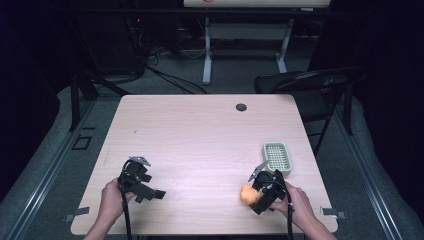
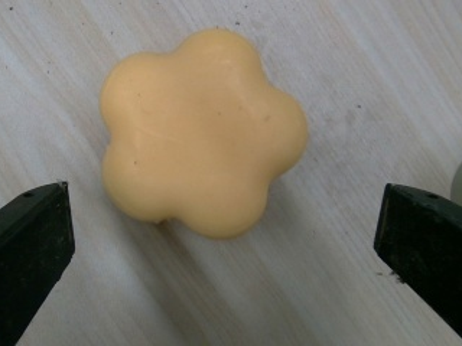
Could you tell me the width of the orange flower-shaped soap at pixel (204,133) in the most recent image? About 0.057 m.
